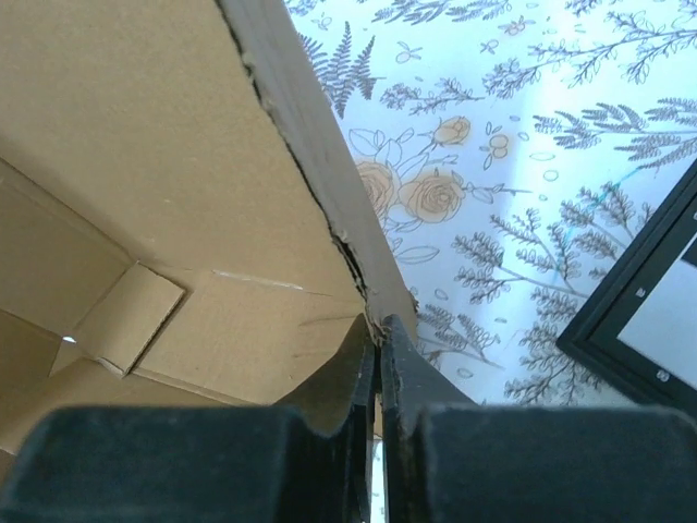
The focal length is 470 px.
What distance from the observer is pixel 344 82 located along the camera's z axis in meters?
0.288

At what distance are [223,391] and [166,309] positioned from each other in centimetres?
5.5

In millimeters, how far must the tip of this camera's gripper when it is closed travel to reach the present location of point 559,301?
88

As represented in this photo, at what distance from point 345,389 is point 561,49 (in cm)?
22.6

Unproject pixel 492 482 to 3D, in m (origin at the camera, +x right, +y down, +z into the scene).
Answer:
(0.009, 0.014, 0.029)

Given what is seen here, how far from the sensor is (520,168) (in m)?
0.219

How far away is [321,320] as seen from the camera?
236mm

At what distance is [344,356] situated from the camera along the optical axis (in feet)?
0.345

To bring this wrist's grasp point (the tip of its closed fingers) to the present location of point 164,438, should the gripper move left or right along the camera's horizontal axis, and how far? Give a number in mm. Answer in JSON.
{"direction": "left", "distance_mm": 22}

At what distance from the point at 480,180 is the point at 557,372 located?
9.6 centimetres

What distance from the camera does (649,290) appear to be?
15.8 centimetres

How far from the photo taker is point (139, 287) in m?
0.257

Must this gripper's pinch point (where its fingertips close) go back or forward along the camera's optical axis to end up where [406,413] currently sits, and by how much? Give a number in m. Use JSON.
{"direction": "back", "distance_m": 0.077}

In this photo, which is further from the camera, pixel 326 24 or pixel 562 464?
pixel 326 24

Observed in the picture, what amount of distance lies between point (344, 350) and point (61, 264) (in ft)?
0.596

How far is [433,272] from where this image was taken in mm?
218

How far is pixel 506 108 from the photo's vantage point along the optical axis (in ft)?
0.767

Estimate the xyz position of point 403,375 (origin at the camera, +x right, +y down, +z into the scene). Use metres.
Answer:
(0.011, 0.022, 0.092)

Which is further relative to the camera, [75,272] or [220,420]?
[75,272]

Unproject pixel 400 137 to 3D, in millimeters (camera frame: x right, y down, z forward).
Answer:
(28, -67, 255)

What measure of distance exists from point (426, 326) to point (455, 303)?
0.055ft

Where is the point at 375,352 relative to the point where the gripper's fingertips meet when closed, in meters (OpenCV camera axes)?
(-0.003, 0.001, -0.038)

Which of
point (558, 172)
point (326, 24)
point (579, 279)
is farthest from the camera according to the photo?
point (326, 24)

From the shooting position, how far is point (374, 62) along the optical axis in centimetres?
28.4

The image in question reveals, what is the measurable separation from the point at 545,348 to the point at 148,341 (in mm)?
189

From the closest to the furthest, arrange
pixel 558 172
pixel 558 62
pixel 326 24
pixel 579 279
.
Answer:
pixel 579 279, pixel 558 172, pixel 558 62, pixel 326 24

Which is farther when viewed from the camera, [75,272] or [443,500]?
[75,272]
